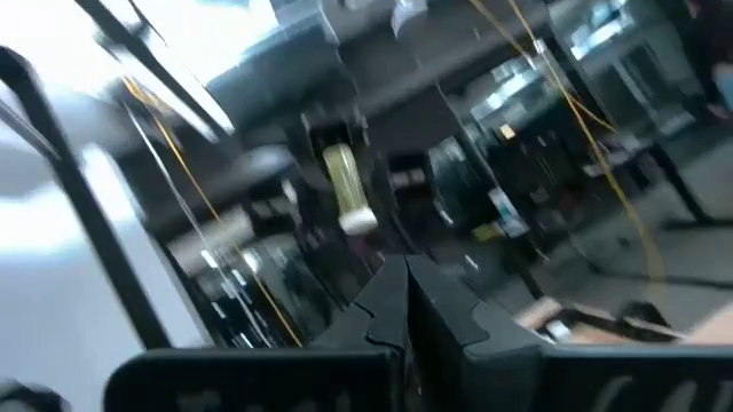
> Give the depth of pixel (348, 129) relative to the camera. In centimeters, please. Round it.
44 centimeters.
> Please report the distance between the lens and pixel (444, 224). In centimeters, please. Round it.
379 centimeters.
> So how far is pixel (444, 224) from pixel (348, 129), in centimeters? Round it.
345 centimeters.
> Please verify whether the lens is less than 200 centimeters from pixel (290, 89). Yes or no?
No.
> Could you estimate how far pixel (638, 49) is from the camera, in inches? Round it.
155 inches.
